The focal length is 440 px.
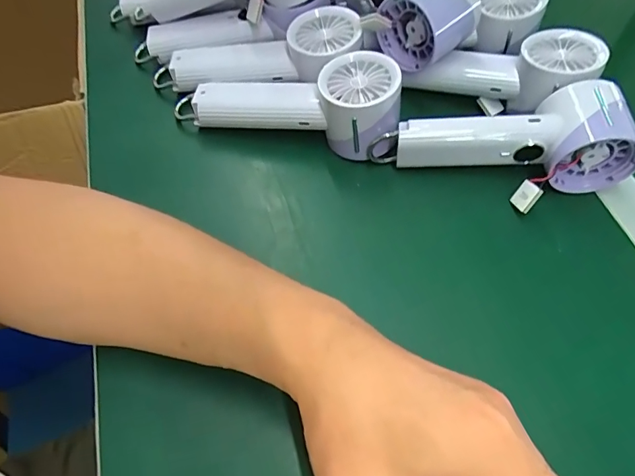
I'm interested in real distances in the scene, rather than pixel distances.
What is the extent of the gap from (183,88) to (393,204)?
0.218 metres

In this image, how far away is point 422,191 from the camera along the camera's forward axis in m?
0.364

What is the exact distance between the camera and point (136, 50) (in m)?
0.436

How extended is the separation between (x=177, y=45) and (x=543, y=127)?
1.073 feet

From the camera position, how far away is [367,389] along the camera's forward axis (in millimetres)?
192

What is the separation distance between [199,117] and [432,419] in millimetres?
304

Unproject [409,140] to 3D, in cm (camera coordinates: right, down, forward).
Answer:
(7.1, -7.4, 34.0)

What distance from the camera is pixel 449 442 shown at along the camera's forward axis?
0.571ft

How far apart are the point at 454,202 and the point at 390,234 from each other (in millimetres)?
58

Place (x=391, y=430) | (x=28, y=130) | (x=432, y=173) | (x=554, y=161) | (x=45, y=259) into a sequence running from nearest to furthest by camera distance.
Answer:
(x=391, y=430) < (x=45, y=259) < (x=554, y=161) < (x=432, y=173) < (x=28, y=130)

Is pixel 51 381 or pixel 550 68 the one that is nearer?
pixel 550 68

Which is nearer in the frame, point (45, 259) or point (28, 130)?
point (45, 259)

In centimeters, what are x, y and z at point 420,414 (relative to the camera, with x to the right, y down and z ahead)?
(4.2, 7.2, 18.1)

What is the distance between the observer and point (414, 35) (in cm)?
37.0

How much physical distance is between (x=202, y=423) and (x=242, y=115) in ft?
0.792

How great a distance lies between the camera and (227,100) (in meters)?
0.379

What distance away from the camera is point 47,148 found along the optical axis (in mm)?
431

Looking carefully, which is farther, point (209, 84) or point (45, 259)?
point (209, 84)

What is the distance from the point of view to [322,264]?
0.353 meters

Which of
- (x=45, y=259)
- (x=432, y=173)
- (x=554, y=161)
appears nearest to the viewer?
(x=45, y=259)

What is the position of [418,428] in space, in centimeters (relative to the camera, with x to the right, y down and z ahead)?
(4.1, 7.7, 17.8)

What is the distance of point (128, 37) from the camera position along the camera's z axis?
475mm

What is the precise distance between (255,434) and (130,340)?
94 mm
